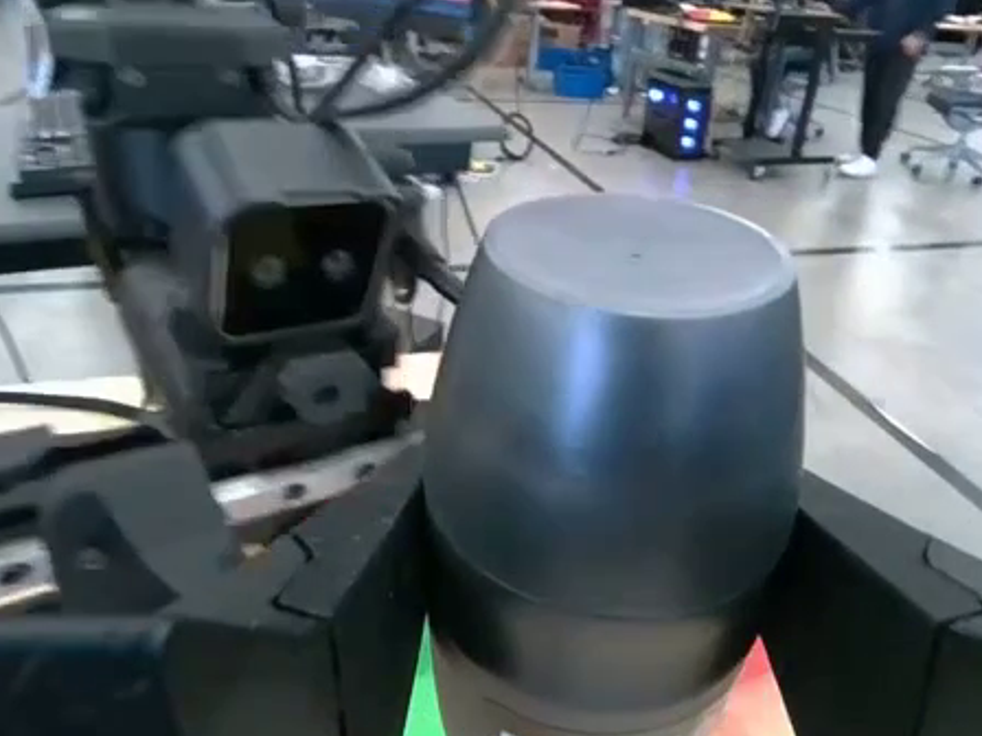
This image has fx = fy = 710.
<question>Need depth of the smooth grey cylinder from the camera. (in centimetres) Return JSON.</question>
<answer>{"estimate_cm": 6.7}</answer>
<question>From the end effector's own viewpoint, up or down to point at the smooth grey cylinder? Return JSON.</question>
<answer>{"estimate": "up"}</answer>
